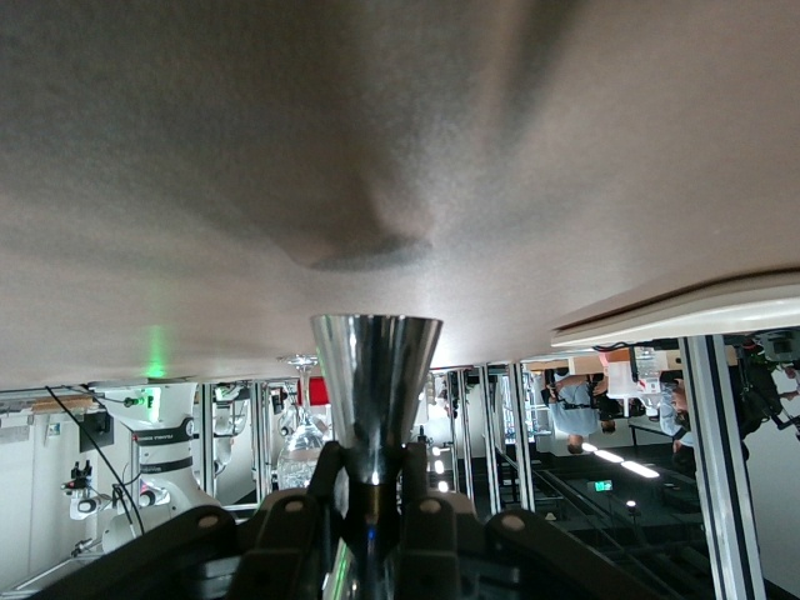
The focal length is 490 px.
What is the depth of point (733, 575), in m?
0.570
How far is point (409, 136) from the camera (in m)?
0.073
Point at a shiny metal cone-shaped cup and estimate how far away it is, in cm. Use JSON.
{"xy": [376, 356], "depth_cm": 13.4}
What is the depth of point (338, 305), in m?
0.228
